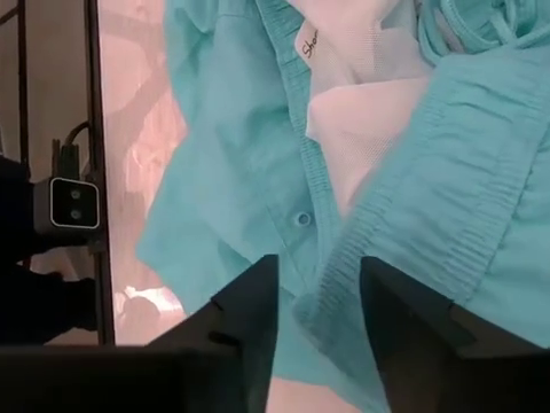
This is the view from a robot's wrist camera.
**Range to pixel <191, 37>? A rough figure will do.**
31 cm

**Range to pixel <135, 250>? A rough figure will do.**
35 cm

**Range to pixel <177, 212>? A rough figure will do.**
32 cm

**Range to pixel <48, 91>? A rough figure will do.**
190 cm

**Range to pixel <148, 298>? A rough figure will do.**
33 cm

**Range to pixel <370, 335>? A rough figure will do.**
10 cm

